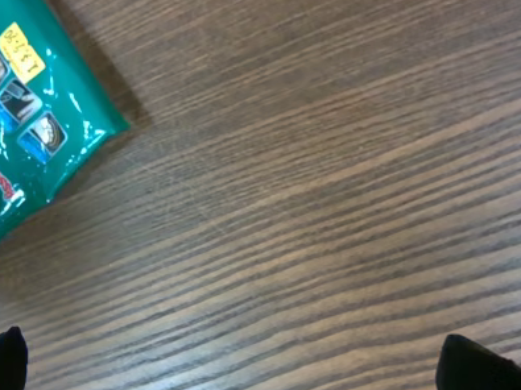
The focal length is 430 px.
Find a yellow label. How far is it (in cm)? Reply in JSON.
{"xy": [20, 54], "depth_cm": 17.0}
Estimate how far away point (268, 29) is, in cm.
16.6
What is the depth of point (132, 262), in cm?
19.2
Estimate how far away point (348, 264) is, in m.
0.171
